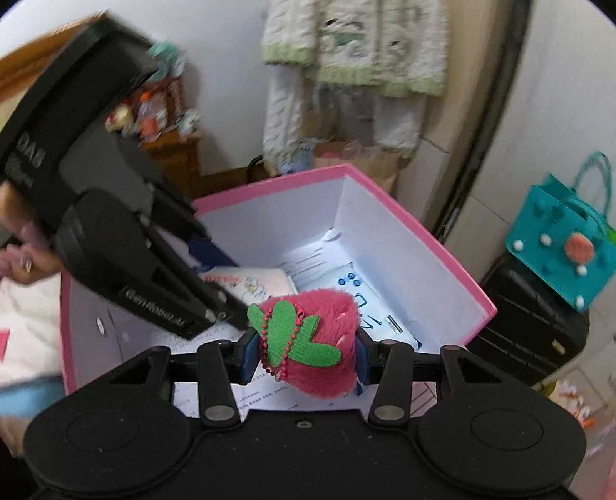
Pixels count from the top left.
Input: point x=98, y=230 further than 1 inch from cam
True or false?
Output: true
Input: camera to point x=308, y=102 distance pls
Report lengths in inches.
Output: 31.3 inches
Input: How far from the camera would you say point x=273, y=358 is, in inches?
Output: 5.0 inches
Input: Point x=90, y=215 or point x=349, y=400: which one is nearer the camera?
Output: point x=90, y=215
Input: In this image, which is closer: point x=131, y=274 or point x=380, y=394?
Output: point x=380, y=394
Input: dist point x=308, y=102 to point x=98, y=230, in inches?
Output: 34.3 inches
